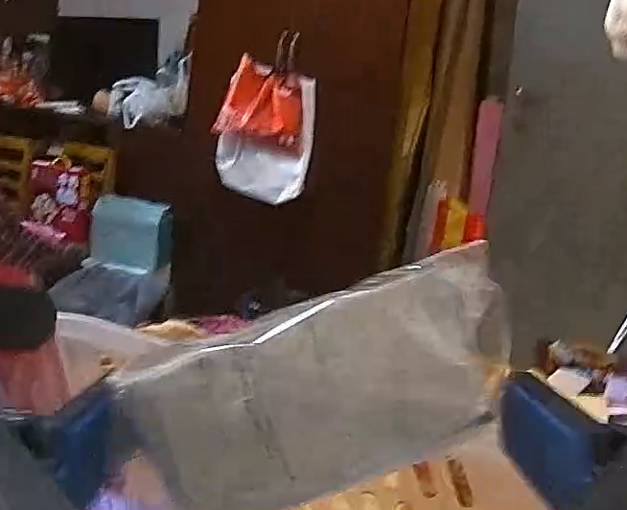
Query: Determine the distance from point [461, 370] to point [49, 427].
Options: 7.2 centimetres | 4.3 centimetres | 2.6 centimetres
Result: 7.2 centimetres
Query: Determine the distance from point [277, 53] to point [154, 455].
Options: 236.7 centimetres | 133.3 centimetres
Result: 236.7 centimetres
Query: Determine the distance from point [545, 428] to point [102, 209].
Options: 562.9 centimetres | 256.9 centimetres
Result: 256.9 centimetres
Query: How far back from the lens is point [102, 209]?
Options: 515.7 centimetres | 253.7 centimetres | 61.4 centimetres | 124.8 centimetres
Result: 253.7 centimetres
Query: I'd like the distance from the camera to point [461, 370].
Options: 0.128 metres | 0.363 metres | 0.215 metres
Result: 0.128 metres
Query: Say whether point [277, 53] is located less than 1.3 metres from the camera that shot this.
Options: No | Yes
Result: No
